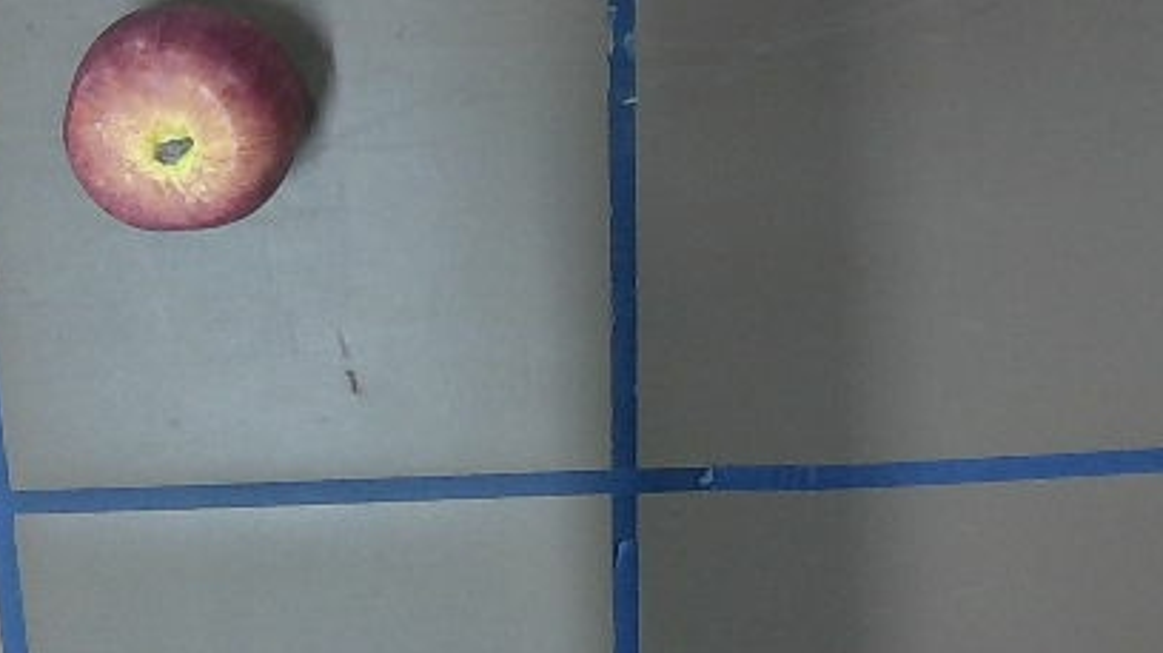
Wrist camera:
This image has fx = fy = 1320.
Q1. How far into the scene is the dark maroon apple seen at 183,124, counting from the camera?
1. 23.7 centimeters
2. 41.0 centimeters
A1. 2

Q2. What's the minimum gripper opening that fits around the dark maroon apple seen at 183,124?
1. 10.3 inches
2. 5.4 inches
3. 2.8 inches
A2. 3

